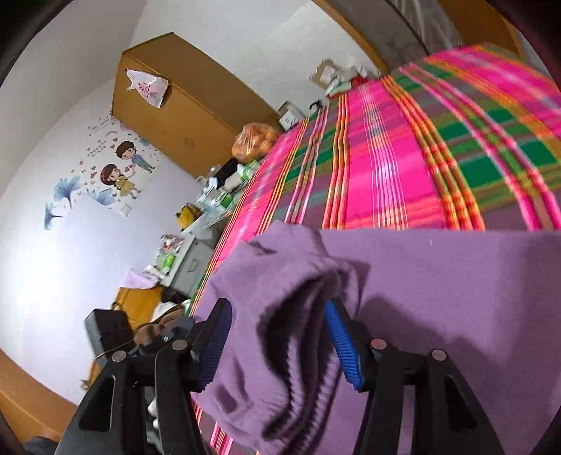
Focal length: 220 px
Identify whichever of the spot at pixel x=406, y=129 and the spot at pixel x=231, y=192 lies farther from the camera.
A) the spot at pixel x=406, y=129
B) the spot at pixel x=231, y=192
B)
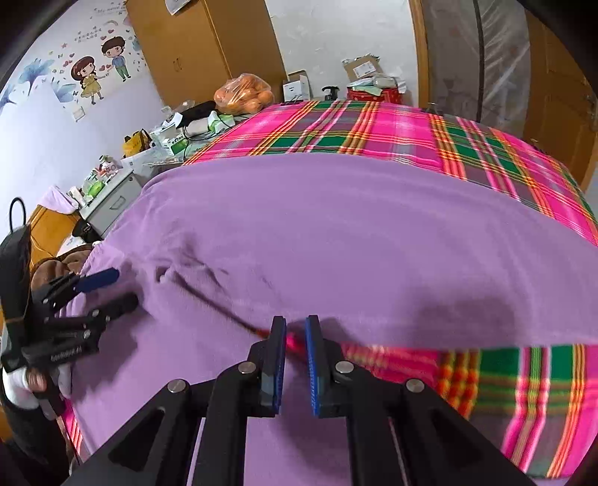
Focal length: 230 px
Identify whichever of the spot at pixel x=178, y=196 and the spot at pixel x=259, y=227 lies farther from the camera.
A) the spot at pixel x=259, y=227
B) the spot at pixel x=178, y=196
B)
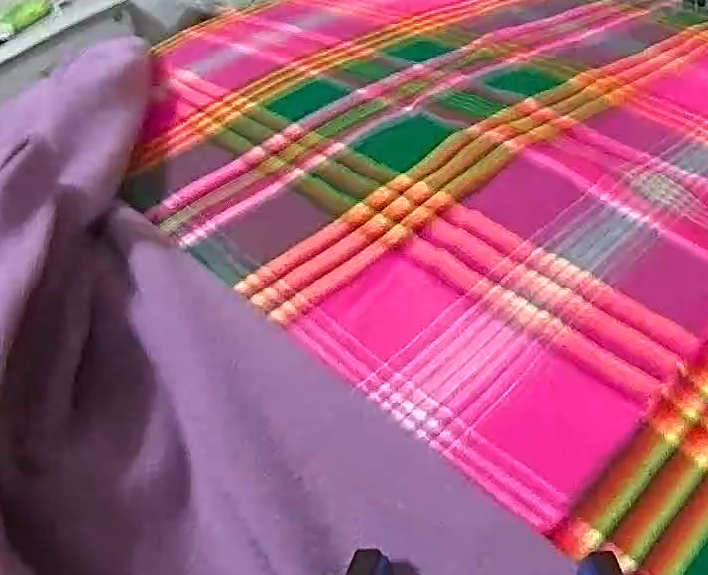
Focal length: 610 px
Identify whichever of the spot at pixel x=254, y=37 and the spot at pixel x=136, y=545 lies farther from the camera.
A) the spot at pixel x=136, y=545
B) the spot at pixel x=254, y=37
B)
